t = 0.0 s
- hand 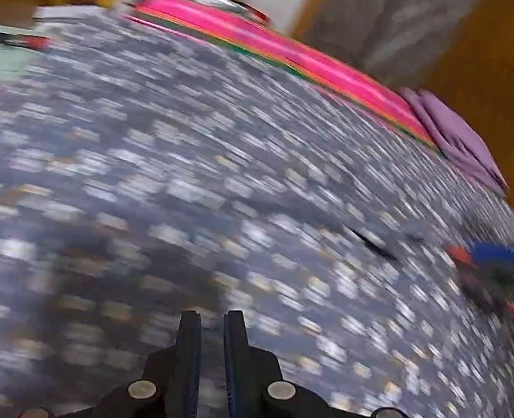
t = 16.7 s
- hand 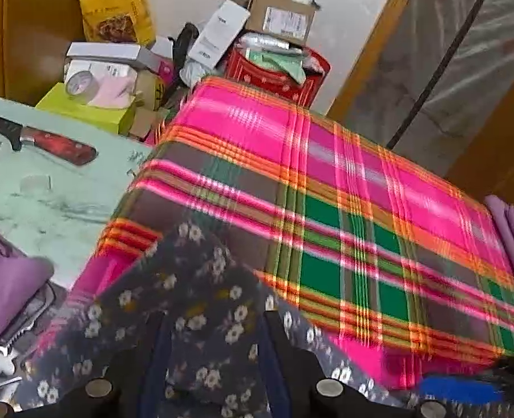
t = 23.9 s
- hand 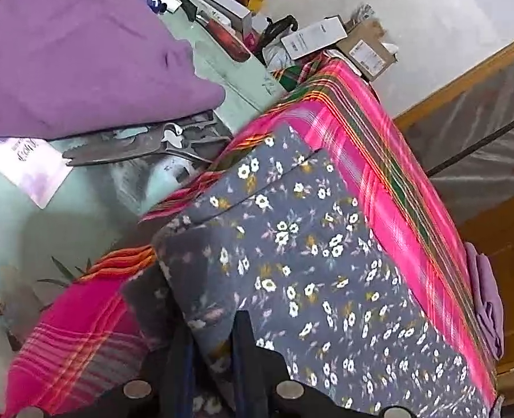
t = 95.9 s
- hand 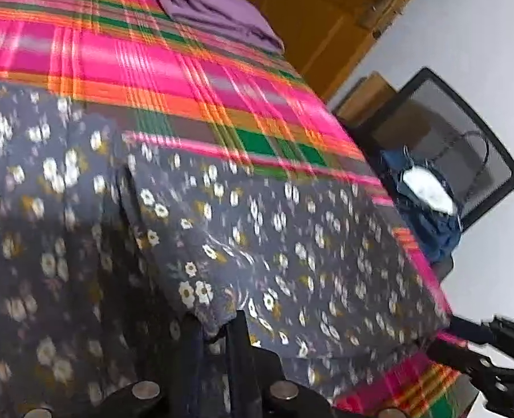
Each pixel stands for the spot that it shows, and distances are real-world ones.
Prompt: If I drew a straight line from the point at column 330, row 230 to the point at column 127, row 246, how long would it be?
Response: 14.0 centimetres

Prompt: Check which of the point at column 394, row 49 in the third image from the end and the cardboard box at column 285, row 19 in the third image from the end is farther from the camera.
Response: the point at column 394, row 49 in the third image from the end

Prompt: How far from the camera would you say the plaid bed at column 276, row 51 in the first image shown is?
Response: 49.2 centimetres

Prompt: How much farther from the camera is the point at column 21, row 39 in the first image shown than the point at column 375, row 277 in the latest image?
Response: 21.7 centimetres

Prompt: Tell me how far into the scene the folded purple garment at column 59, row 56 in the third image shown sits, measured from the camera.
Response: 24.3 centimetres

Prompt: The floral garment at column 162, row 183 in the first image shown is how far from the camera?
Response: 19.6 centimetres

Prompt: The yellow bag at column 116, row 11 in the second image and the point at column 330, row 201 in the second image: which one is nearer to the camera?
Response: the point at column 330, row 201 in the second image

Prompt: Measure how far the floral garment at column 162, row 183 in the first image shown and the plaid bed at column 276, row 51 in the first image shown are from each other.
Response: 38.0 centimetres

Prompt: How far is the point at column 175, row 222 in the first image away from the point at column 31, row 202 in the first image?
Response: 7.5 centimetres

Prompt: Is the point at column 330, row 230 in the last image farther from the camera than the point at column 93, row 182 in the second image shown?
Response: no

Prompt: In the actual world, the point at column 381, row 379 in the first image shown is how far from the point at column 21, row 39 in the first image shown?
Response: 68.0 centimetres

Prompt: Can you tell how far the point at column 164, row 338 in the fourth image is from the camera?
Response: 13.8 centimetres

